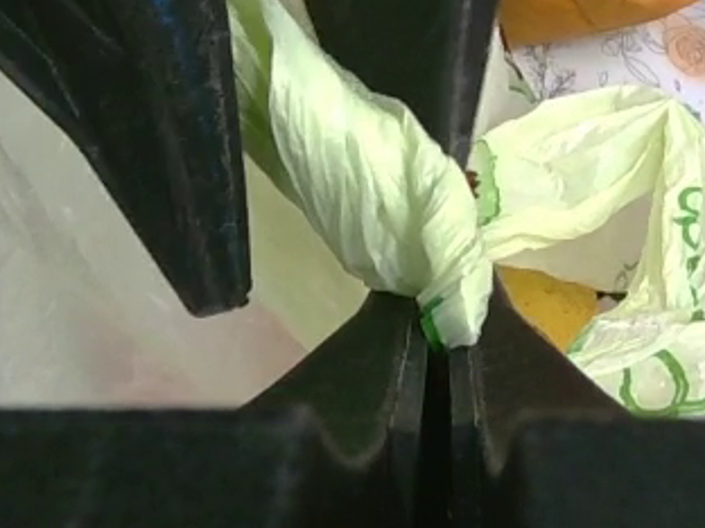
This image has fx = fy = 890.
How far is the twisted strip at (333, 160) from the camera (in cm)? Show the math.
True span ~ 1.9 cm
Edge pixels: (291, 199), (398, 102)
Span in the image = sqrt((398 - 291)**2 + (199 - 102)**2) = 144 px
Depth = focal length * true span / span in the image = 890 * 1.9 / 144 = 11.7 cm
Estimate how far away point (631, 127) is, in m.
0.204
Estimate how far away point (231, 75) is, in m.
0.096
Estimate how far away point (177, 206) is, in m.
0.101
